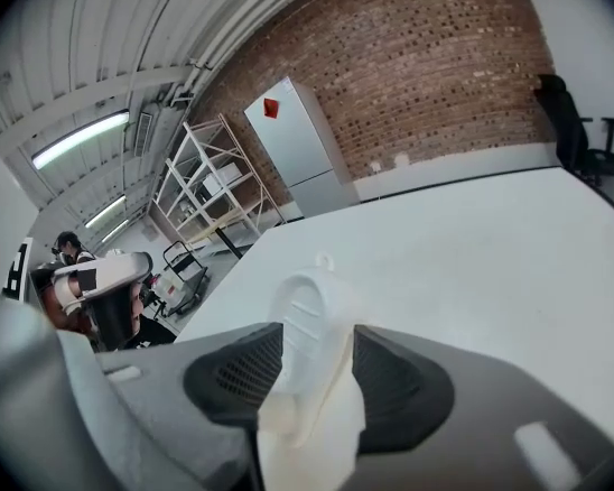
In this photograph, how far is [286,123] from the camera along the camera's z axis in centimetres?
119.8

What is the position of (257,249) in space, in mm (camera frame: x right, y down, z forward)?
(-146, 12, 485)

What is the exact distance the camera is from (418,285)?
16.3 centimetres

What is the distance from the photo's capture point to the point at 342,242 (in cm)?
29.5

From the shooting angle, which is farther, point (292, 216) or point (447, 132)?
point (292, 216)

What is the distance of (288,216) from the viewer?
2.669 metres

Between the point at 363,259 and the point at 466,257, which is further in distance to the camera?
the point at 363,259

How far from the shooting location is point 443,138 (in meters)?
1.160

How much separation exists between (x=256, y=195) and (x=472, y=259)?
9.247ft

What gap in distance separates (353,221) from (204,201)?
279.7cm

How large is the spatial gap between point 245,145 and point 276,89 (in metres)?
1.277

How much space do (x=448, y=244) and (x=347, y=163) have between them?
1876 mm

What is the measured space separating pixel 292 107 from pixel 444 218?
1397 millimetres

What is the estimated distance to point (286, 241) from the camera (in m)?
0.428

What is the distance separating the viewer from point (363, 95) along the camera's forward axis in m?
1.235

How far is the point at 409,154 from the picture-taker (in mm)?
1417

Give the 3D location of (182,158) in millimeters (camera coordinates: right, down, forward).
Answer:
(-1888, -1279, 2048)

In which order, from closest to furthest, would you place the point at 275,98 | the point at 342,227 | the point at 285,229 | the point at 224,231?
the point at 342,227 < the point at 285,229 < the point at 275,98 < the point at 224,231

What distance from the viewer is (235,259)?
2673mm

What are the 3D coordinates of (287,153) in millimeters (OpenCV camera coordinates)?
(-181, -817, 1376)

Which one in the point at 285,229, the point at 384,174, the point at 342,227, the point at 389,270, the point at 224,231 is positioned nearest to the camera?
the point at 389,270

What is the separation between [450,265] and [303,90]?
168.2cm

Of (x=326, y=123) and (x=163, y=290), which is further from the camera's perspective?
(x=163, y=290)
